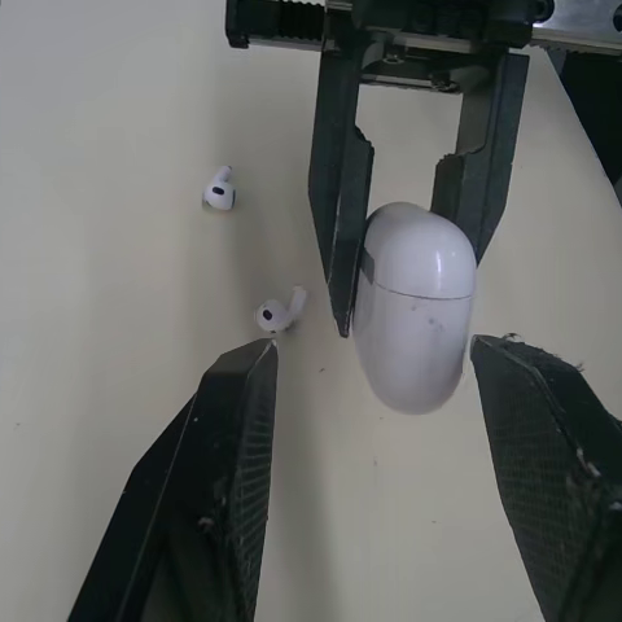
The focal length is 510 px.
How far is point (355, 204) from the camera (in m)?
0.116
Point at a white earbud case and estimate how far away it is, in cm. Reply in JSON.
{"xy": [412, 305], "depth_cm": 9.2}
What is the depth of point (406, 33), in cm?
11.2
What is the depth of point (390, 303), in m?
0.095
